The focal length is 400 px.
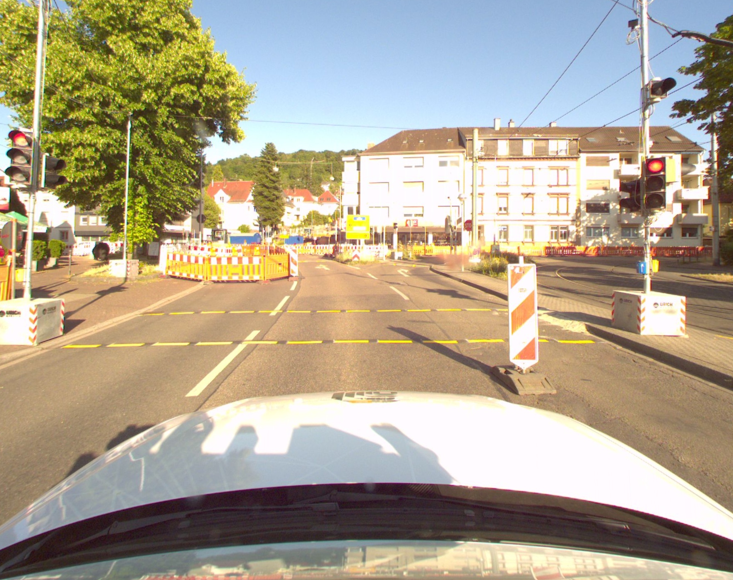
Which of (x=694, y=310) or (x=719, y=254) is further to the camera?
(x=719, y=254)

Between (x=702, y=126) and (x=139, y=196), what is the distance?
2306 cm

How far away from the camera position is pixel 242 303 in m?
10.2

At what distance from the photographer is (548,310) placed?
8.66 metres

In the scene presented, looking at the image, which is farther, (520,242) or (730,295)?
(520,242)

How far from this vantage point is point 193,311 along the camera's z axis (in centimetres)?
928

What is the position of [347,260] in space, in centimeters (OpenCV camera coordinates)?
(-143, -210, 2827)

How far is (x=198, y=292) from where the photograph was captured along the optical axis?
1278 centimetres

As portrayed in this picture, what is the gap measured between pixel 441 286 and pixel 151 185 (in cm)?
1241

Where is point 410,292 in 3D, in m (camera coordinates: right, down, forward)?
(1.29, 0.05, 12.14)

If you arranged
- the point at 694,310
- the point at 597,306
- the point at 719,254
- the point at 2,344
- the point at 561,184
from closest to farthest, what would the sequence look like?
the point at 2,344 < the point at 597,306 < the point at 694,310 < the point at 719,254 < the point at 561,184

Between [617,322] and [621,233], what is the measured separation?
47.4m

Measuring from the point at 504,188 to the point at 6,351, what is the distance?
157 ft

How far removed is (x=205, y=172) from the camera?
90.6ft

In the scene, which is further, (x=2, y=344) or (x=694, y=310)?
(x=694, y=310)

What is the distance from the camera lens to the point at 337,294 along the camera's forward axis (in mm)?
11732

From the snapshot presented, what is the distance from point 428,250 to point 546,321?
34630mm

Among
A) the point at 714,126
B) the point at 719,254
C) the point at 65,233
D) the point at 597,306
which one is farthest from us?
the point at 65,233

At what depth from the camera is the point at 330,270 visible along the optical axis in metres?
21.4

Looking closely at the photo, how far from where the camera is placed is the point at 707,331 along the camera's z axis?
7.40m

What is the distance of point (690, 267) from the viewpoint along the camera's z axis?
25.9m

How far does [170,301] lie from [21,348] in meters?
5.03

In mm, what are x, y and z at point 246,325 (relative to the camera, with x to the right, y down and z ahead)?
(-2271, 624, 7605)
